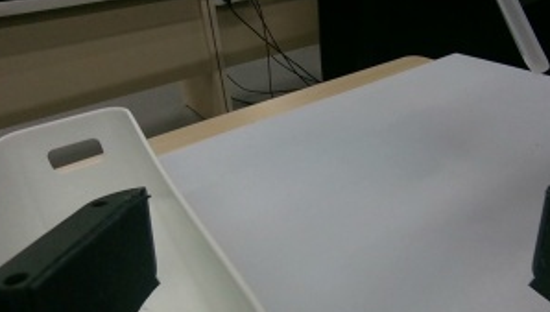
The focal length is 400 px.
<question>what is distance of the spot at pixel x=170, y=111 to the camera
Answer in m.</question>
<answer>roughly 2.365 meters</answer>
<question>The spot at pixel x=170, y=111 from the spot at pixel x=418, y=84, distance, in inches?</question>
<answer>roughly 77.1 inches</answer>
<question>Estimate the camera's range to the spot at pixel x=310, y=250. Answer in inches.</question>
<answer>roughly 12.2 inches</answer>
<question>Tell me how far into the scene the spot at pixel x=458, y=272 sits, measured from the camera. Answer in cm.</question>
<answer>roughly 27.2 centimeters</answer>
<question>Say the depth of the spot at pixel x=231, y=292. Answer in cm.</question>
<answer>roughly 18.2 centimeters</answer>
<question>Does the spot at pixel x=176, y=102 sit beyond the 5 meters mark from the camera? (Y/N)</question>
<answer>N</answer>
